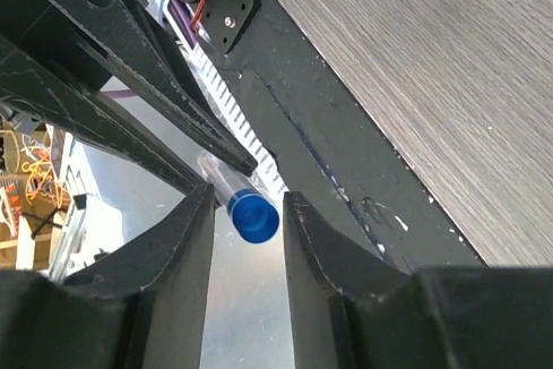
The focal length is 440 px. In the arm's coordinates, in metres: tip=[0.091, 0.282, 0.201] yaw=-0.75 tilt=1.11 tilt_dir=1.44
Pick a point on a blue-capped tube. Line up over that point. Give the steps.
Blue-capped tube: at (255, 216)
Going straight down, the gripper lands at: (248, 198)
Gap right in the picture ≈ 0.019 m
Gap up in the picture ≈ -0.001 m
Picture right, in the arm's axes = (cos(yaw), sin(yaw)) = (cos(-0.75), sin(-0.75)) = (0.732, -0.682)
Picture up, in the arm's axes = (-sin(yaw), cos(yaw)) = (0.682, 0.732)
Move = gap right × picture right + gap up × picture up = 0.019 × (0.732, -0.682) + (-0.001) × (0.682, 0.732) = (0.013, -0.014) m
Goal = tip + move = (0.091, 0.282) + (0.013, -0.014) = (0.104, 0.268) m
Length of the move = √(0.013² + (-0.014)²) = 0.019 m
Lined up already (within 0.02 m)? 0.019 < 0.02, so yes
